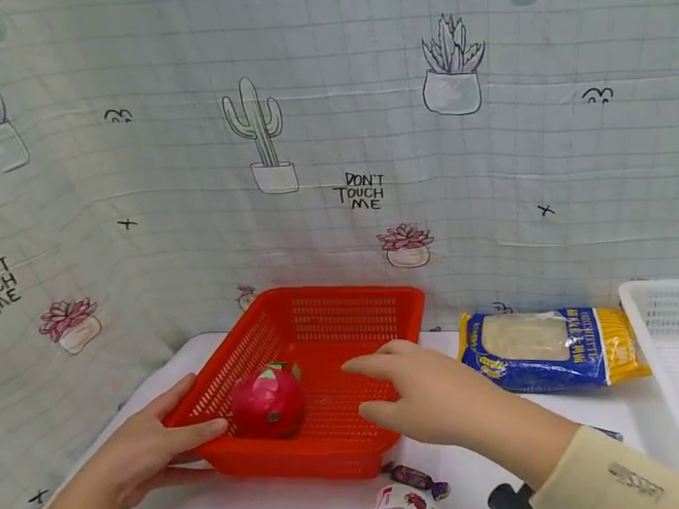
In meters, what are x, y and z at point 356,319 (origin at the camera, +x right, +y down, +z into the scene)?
(0.028, 0.115, 0.801)

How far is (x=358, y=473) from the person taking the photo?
0.550 metres

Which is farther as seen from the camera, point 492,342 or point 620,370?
point 492,342

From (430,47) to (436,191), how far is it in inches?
8.02

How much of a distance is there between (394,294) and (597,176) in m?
0.344

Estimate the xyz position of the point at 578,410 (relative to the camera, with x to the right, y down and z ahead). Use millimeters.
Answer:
(316, 231, 617)

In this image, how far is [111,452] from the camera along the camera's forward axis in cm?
48.8

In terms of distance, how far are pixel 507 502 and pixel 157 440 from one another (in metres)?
0.332

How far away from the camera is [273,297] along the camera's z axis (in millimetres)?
829

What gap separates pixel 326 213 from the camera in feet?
2.406

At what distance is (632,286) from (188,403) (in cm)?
62.9

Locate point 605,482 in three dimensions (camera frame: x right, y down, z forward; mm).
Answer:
(172, 165, 296)

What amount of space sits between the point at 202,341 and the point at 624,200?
0.712m

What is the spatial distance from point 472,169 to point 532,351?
300 millimetres

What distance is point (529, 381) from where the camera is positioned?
2.123ft

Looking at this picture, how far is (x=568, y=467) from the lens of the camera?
0.310 metres

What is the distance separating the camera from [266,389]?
0.612 meters

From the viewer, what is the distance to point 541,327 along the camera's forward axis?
706mm

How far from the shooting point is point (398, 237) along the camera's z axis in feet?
2.426

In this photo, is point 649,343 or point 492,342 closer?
point 649,343
